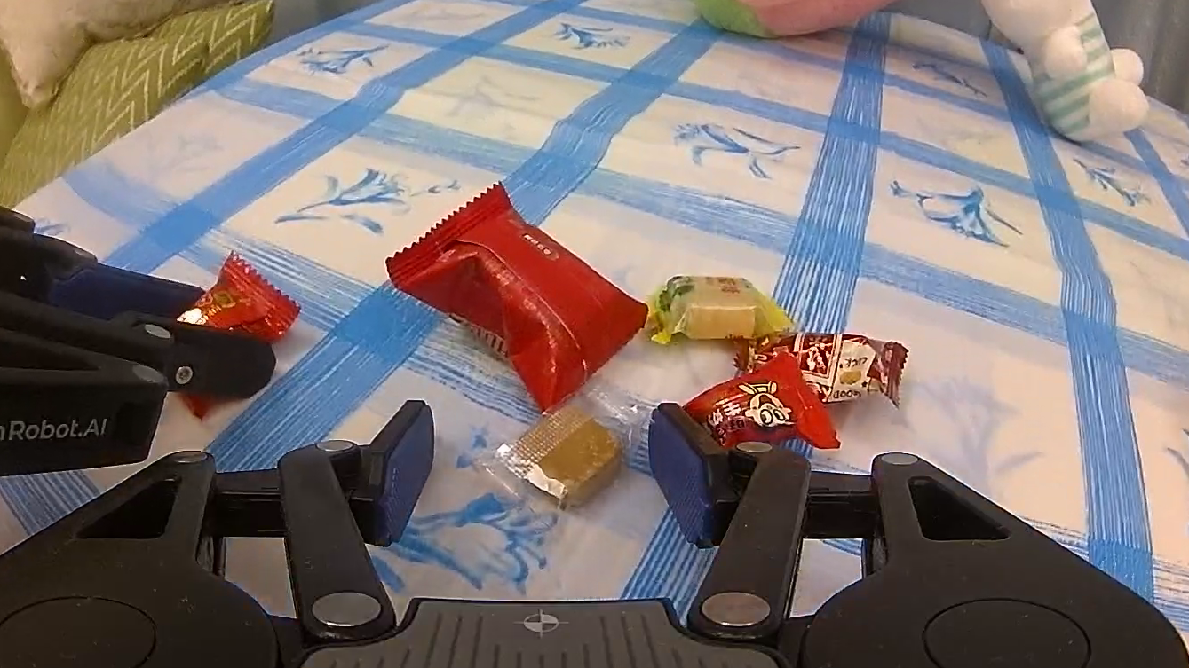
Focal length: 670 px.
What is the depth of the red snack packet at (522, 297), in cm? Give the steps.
Actual size ≈ 6.0 cm
Edges: (437, 225), (602, 365)
Size in pixels = √((602 − 437)² + (365 − 225)²) = 216 px
Distance = focal length × actual size / size in pixels = 670 × 6.0 / 216 = 18.6 cm
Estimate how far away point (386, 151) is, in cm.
28.7
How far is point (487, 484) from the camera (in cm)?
15.4
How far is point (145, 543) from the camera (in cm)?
6.1
